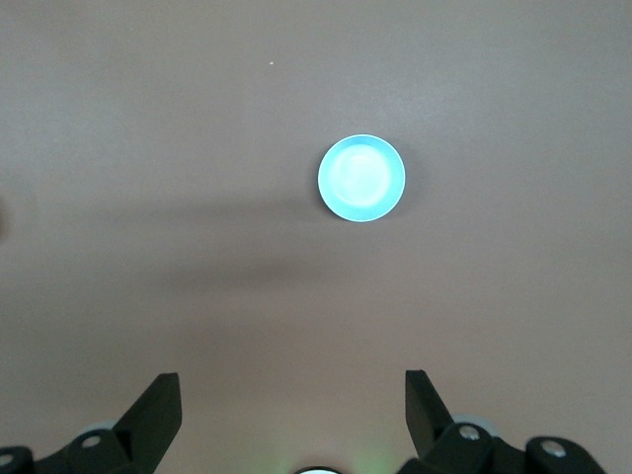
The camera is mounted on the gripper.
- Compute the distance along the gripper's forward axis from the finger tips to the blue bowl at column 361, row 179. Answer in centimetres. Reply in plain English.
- The forward distance from the fingertips along the gripper's pointing direction to the blue bowl at column 361, row 179 is 41.4 cm.
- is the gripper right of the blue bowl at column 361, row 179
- No
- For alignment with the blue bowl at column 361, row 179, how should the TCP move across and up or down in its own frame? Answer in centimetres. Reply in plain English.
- To center the blue bowl at column 361, row 179 on the tool axis, the gripper moves 7.9 cm to the right and 10.0 cm up.
